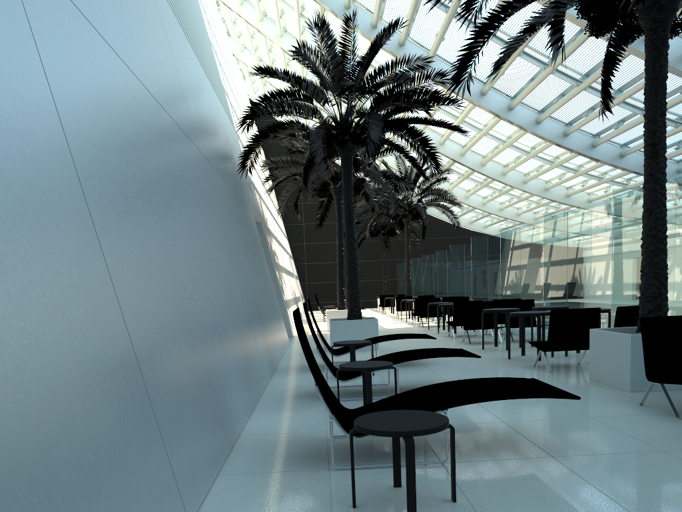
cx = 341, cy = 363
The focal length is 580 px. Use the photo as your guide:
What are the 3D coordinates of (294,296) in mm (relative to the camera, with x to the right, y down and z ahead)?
(-1909, -2755, 23607)

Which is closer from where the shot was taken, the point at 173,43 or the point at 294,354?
the point at 173,43

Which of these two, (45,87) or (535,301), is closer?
(45,87)

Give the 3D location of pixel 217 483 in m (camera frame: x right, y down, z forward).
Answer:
(-0.85, 0.82, 4.00)

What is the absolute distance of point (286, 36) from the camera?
2300cm

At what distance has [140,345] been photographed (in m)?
3.28

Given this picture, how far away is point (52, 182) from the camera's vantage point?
267 cm

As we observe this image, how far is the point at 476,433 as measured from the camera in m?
5.04

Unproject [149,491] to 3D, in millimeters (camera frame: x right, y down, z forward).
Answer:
(-931, 616, 2822)

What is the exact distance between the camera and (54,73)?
10.1 ft

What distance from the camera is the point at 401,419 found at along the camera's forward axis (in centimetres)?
341

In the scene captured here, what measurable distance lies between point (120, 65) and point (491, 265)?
46.3ft

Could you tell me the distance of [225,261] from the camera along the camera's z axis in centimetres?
739

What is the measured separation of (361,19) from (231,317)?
14545 mm

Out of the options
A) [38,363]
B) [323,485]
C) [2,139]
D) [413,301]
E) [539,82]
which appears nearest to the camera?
[38,363]

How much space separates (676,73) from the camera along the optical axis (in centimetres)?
1211

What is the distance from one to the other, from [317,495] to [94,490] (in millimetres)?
1656

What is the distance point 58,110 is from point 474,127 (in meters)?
20.3

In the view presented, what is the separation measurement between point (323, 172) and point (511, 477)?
8.04 meters

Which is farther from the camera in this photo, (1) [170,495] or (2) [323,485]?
(2) [323,485]

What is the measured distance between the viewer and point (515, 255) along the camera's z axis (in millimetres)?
14745

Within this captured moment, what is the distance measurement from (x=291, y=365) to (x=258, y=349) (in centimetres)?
193

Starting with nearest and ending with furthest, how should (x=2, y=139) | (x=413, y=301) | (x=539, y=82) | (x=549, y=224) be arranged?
1. (x=2, y=139)
2. (x=549, y=224)
3. (x=539, y=82)
4. (x=413, y=301)
